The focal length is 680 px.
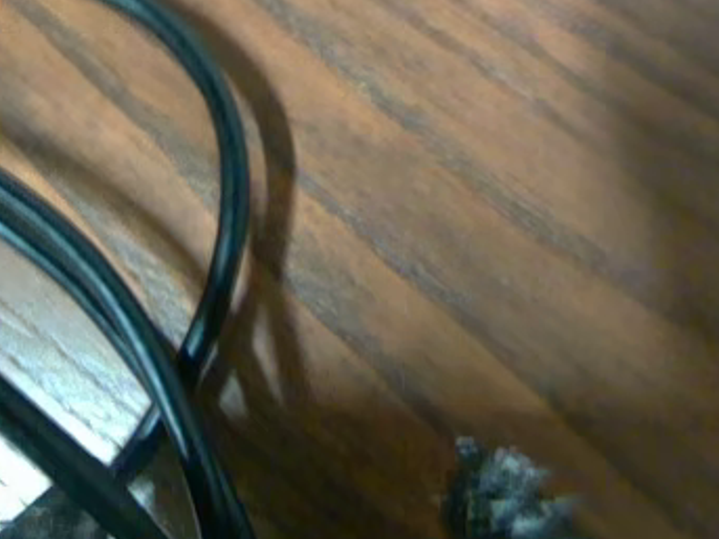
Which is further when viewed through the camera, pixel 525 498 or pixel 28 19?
pixel 28 19

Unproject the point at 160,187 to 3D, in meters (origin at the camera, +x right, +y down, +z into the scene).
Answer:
(-0.033, -0.014, 0.110)

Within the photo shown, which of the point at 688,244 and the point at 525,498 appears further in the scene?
the point at 688,244

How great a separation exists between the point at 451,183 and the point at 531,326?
0.025 m

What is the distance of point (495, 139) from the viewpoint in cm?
11.3

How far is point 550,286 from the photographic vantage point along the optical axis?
110 millimetres

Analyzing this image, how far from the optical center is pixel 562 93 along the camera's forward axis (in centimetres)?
11.5

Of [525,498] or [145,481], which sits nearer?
[525,498]

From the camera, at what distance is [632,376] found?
0.108 meters

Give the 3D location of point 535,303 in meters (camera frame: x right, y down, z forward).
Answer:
(0.027, 0.005, 0.110)

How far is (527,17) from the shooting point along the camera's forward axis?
117mm

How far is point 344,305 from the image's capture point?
108mm

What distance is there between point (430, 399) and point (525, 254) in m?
0.027

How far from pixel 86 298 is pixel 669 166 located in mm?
94

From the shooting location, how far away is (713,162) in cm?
11.4

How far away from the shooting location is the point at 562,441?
4.19 inches

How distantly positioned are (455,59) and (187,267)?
0.056m

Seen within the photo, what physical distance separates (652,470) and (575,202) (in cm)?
4.2

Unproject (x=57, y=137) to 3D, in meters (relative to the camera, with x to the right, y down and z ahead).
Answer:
(-0.052, -0.023, 0.111)

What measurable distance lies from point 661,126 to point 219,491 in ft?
0.288

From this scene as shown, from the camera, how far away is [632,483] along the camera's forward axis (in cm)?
10.6
